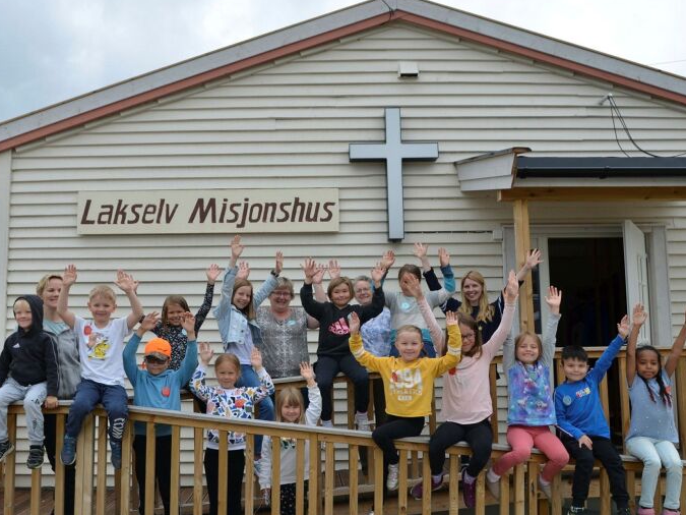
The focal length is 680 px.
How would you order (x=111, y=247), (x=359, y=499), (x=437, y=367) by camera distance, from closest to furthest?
(x=437, y=367) < (x=359, y=499) < (x=111, y=247)

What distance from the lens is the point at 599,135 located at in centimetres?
736

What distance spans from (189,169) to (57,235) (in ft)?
4.88

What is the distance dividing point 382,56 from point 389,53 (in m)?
0.09

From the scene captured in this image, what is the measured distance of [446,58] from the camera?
7.39 metres

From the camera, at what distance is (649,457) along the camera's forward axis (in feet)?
14.7

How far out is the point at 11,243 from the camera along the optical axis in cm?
665

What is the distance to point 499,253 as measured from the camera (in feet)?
23.2

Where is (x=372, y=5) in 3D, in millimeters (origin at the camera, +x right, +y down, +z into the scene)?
(303, -2646, 7289)

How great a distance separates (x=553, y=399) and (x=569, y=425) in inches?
7.7

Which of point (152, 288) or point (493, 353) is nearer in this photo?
point (493, 353)

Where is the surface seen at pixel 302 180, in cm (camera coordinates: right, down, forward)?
(-42, -78, 700)

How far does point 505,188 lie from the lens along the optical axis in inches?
242

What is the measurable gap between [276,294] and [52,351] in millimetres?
1709

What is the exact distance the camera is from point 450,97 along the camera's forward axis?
24.0 feet

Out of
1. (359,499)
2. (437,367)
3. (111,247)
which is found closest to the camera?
(437,367)

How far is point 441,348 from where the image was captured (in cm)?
458

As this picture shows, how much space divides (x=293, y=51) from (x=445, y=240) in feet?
8.27

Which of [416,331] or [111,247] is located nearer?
[416,331]

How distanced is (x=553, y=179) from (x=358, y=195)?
189 centimetres

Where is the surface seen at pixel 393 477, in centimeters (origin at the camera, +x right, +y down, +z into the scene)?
(37, 160, 500)

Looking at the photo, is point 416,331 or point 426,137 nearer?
point 416,331

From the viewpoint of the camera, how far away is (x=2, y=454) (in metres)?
4.23
